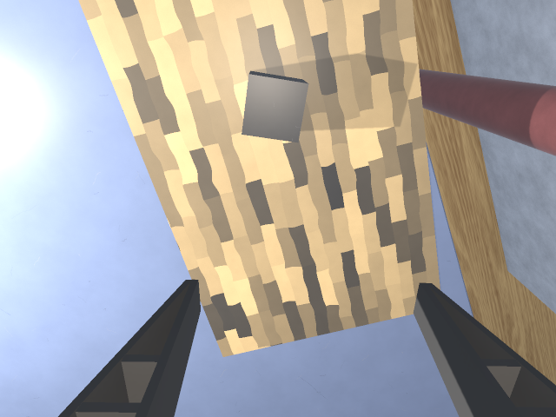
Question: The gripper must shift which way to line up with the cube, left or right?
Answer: left

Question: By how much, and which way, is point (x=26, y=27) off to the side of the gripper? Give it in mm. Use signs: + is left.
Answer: +264

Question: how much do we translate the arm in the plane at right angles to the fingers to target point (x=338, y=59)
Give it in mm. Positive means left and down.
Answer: [-58, -47]

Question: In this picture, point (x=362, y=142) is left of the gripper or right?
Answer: right

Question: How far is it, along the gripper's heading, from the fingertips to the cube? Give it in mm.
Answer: 293

